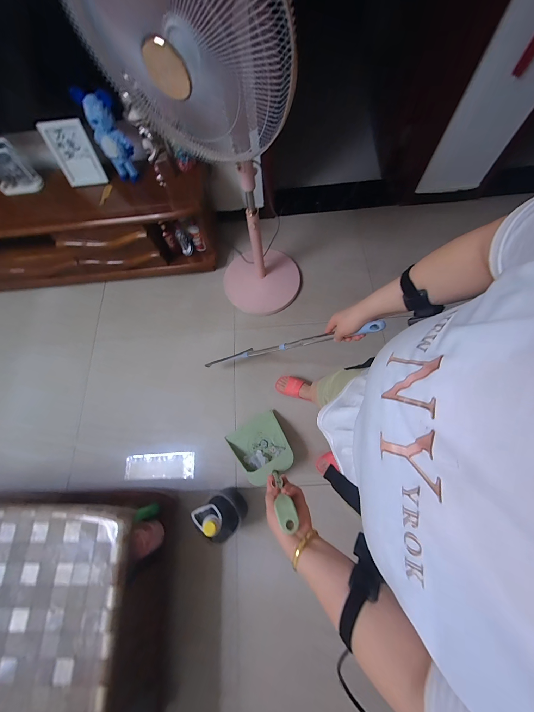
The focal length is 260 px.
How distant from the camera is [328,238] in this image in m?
1.818

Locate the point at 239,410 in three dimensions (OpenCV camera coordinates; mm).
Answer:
(-136, 265, 1289)

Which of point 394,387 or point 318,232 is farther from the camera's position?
point 318,232

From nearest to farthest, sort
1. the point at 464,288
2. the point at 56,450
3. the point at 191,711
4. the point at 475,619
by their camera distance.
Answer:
the point at 475,619
the point at 464,288
the point at 191,711
the point at 56,450

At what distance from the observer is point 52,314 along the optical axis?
1.551 m

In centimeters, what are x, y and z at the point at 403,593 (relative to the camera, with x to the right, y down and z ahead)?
(11.1, 19.2, 21.2)

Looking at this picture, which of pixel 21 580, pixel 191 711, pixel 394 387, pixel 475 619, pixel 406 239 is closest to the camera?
pixel 475 619

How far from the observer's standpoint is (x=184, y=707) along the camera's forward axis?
3.139 feet

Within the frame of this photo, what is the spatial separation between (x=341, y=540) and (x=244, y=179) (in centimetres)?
140.6

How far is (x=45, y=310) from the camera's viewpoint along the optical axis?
153.1 centimetres

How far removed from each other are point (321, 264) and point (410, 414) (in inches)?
57.61

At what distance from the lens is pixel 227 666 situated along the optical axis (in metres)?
1.016

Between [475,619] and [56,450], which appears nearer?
[475,619]

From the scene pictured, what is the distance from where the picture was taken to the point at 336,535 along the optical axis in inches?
40.25

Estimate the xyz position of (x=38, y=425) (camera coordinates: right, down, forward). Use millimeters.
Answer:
(-1158, 353, 1334)

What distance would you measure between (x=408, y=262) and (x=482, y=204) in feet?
1.720

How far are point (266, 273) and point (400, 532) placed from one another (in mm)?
1521

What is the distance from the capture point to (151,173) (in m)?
1.378

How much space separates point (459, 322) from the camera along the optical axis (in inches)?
8.44

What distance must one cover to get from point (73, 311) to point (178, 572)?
4.964ft

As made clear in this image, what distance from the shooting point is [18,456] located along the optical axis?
1293 millimetres

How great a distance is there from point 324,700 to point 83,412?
5.161 feet

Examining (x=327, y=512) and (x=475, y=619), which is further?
(x=327, y=512)
